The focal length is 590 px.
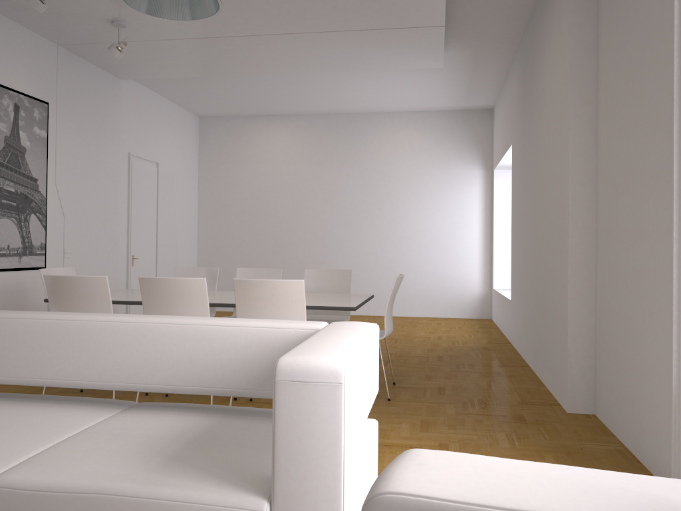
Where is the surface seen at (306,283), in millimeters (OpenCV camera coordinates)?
(-330, 399, 5789)

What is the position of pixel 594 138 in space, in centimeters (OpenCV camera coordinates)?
(177, -73, 411)

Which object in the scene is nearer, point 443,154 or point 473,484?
point 473,484

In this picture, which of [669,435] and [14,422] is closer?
[14,422]

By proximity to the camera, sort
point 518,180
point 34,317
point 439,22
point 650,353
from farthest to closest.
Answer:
point 518,180 > point 439,22 > point 650,353 > point 34,317

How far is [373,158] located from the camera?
10.2 meters

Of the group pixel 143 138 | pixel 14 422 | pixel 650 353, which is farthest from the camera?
pixel 143 138

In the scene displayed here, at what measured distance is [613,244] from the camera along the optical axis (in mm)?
3686

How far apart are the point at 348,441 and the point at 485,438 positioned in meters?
2.36

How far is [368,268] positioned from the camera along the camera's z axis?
33.3ft

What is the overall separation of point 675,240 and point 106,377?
246 centimetres

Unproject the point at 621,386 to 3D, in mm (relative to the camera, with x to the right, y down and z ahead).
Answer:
(1668, 853, 3501)

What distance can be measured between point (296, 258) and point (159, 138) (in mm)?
3030

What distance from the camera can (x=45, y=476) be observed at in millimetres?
1541

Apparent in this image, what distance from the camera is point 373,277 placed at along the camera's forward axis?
10131 mm

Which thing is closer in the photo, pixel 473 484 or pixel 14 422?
pixel 473 484

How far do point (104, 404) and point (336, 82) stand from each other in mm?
6858

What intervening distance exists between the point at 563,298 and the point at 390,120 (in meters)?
6.42

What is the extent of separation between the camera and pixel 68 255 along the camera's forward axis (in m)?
6.67

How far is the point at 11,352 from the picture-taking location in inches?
87.7

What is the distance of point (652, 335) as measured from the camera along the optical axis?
3.01m

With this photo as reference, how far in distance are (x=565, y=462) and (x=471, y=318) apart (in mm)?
6779

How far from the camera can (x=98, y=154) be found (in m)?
7.23
